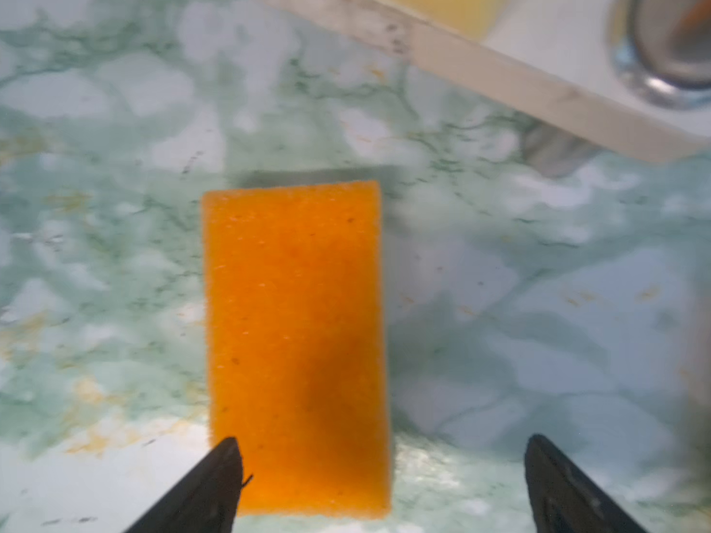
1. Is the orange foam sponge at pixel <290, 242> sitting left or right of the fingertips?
Measured against the claw, the orange foam sponge at pixel <290, 242> lies left.
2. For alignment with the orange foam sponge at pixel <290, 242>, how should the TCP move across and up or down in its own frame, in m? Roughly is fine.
In the gripper's own frame, pointing the fingers straight at the orange foam sponge at pixel <290, 242> calls for a shift of 0.03 meters left and 0.04 meters up.
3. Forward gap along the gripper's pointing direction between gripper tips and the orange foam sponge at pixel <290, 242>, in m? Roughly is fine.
The forward distance from the fingertips along the gripper's axis to the orange foam sponge at pixel <290, 242> is 0.05 meters.
